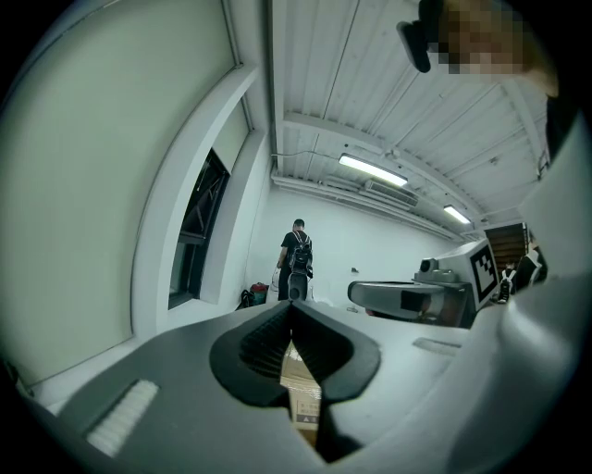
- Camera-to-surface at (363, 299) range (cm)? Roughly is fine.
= 14
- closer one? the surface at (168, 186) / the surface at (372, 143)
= surface at (168, 186)
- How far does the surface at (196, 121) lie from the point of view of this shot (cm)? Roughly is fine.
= 60
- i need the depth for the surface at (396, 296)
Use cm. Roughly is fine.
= 12
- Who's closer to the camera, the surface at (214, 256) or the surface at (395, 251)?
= surface at (214, 256)
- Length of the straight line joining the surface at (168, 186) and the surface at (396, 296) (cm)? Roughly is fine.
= 91
